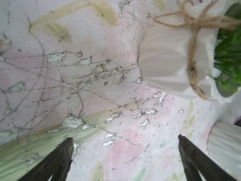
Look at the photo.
1. In this image, how far are the gripper's fingertips from the twine bow at 192,44? (in centimetres)
9.3 cm
